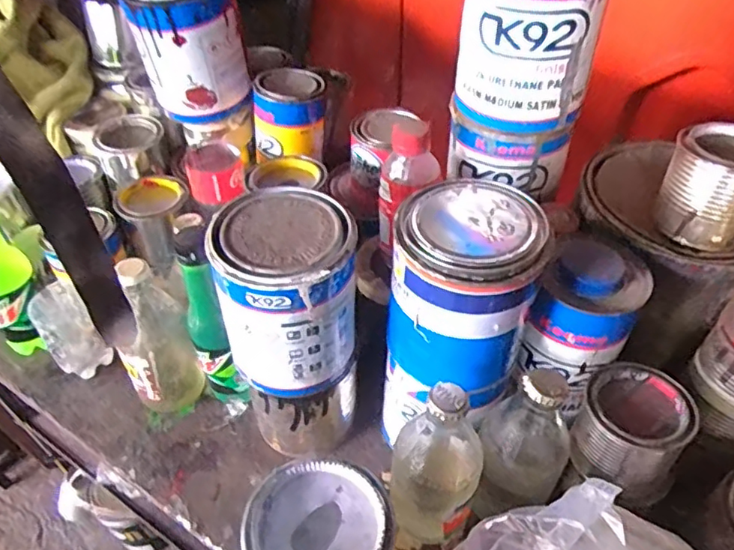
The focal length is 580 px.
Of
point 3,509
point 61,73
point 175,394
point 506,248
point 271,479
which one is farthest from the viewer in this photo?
point 3,509

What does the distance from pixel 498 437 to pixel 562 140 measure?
0.244m

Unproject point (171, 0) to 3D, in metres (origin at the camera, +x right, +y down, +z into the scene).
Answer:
(-0.171, -0.239, 0.497)

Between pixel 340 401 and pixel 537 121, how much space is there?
28.1 centimetres

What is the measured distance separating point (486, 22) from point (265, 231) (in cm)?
22.0

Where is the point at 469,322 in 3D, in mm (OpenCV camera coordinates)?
(68, 31, 383)

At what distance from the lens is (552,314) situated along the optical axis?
42.4cm

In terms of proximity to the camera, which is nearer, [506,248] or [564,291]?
[506,248]

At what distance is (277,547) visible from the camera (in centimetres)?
37.9

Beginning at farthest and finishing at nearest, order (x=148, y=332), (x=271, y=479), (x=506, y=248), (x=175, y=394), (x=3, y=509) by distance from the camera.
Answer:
1. (x=3, y=509)
2. (x=175, y=394)
3. (x=148, y=332)
4. (x=271, y=479)
5. (x=506, y=248)

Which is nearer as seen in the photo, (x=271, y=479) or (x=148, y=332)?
(x=271, y=479)

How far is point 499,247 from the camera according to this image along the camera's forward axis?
366 millimetres

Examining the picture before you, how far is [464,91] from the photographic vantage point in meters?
0.470

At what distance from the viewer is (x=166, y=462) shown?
53.0cm

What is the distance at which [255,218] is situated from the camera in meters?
0.413

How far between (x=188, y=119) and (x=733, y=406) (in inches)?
21.43

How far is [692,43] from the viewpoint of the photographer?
2.616 feet

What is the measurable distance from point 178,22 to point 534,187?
0.347 m

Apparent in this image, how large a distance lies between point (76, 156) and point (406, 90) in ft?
2.109

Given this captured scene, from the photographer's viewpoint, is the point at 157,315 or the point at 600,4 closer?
the point at 600,4

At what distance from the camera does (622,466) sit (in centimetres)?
42.1

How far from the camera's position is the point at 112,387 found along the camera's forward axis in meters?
0.591

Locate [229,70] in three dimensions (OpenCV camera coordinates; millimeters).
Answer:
(-136, -200, 561)
